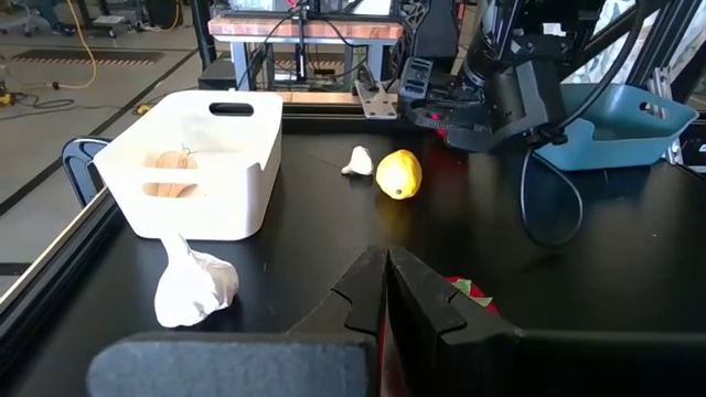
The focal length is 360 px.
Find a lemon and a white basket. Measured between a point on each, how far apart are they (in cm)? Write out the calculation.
Lemon: pixel (398, 176), depth ≈ 39.2 cm
White basket: pixel (232, 142), depth ≈ 47.2 cm
Difference in the image plane ≈ 21.7 cm
Depth difference = 47.2 - 39.2 = 8.0 cm
Straight-line distance = √(difference in the image plane² + depth difference²) = √(21.7² + 8.0²) = 23.1 cm
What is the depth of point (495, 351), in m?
0.039
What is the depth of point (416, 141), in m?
0.539
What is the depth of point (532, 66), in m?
0.282
